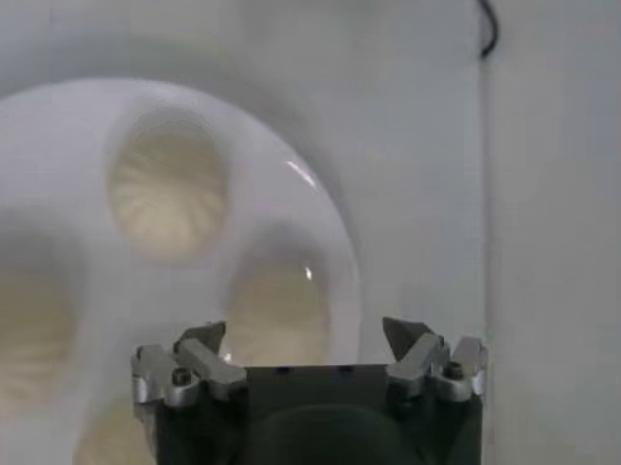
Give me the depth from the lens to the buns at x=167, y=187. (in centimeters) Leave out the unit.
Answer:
29.5
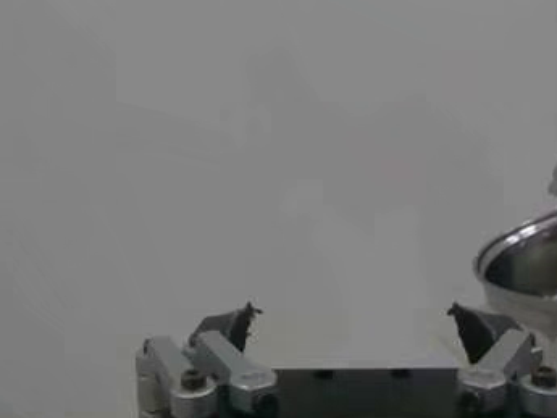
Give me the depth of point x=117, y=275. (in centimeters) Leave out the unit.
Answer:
64.6
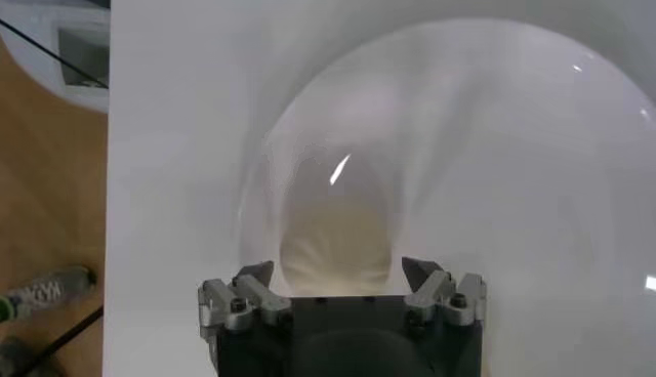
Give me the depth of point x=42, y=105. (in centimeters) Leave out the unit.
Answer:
99.5
